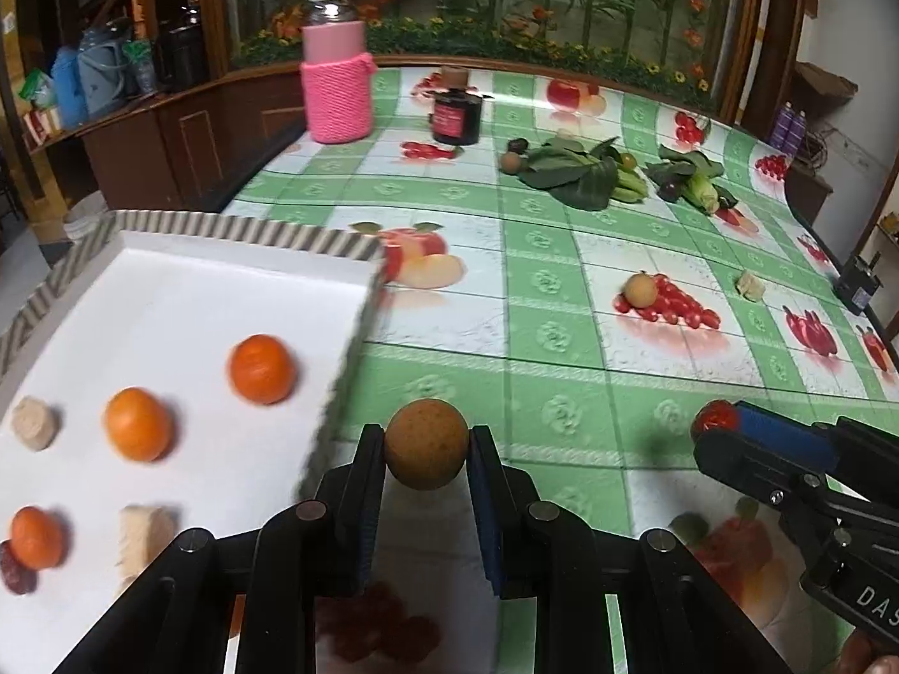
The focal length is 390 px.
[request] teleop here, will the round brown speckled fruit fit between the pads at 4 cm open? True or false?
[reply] true
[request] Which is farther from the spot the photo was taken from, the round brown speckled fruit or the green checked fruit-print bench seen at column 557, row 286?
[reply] green checked fruit-print bench
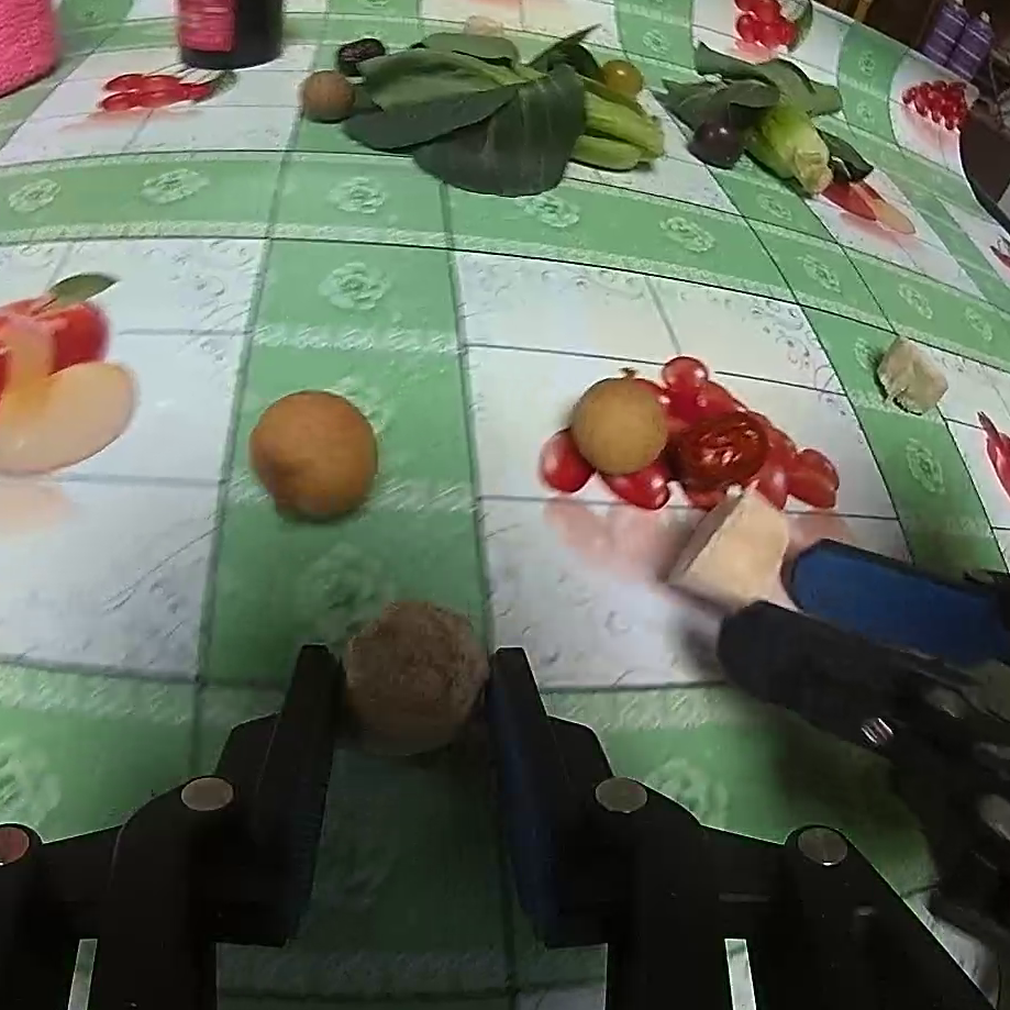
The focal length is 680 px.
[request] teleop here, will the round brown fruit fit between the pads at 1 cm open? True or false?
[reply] false
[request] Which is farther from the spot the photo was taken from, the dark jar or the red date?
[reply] dark jar
